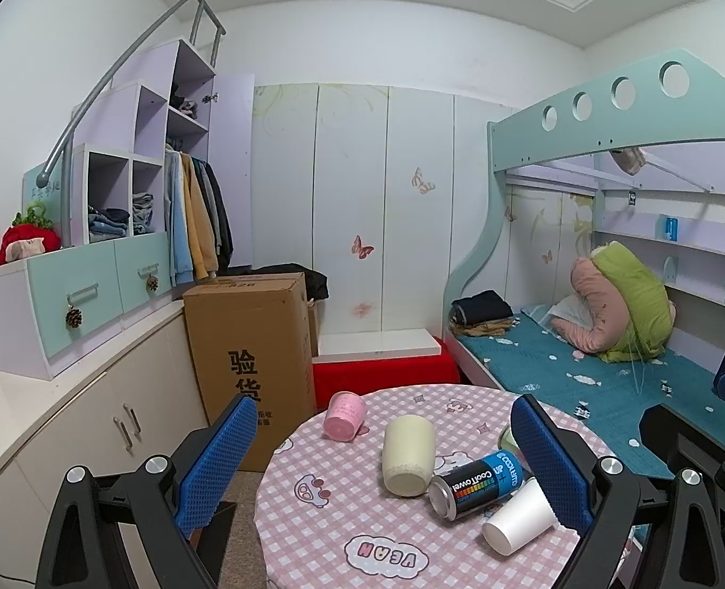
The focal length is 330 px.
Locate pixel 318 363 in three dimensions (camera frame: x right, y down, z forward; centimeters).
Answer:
(-21.9, 33.9, 157.4)

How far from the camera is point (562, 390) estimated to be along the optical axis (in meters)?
1.08

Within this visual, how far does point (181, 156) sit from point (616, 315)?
213.2 centimetres

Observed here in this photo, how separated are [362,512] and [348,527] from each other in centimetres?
3.1

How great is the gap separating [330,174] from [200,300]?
1020 millimetres

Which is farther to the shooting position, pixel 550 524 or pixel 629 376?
pixel 629 376

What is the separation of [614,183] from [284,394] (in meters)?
2.34

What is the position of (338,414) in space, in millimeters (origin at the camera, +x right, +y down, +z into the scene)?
(-41, 194, 504)

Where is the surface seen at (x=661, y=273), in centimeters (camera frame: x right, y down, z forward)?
(165.6, -13.7, 124.0)

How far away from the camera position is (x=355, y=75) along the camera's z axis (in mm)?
1601

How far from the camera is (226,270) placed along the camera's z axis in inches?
66.12

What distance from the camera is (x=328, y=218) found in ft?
5.82

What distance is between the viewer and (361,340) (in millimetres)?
1807

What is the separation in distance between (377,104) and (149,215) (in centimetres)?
133.3

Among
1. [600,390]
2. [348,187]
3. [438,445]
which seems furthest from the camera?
[348,187]

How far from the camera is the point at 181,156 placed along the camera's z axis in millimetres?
1148

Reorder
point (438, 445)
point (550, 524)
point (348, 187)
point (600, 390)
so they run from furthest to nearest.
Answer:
point (348, 187) → point (600, 390) → point (438, 445) → point (550, 524)

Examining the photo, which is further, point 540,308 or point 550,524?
point 540,308

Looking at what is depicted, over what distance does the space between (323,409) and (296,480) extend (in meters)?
1.19

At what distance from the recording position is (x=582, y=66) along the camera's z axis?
164.8 cm

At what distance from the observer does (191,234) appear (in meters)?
1.20

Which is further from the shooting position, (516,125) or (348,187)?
(348,187)

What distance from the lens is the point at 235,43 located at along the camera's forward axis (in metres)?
1.45
